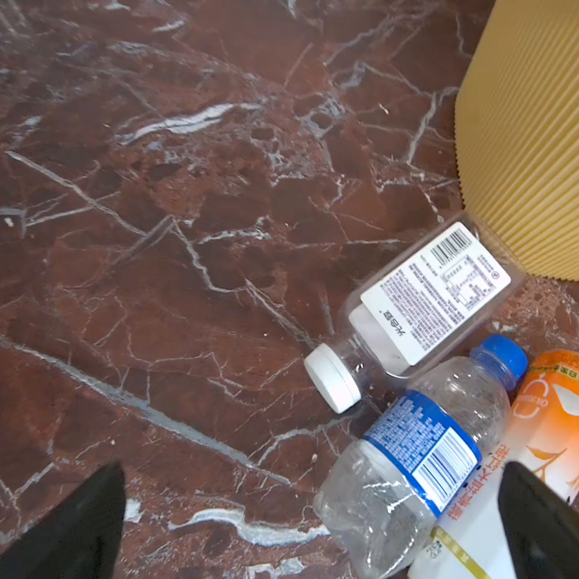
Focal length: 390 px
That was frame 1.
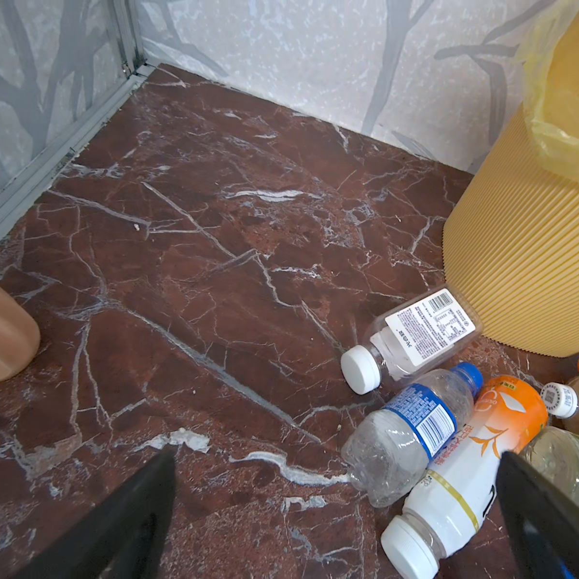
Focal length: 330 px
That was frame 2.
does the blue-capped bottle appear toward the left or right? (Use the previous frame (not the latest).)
right
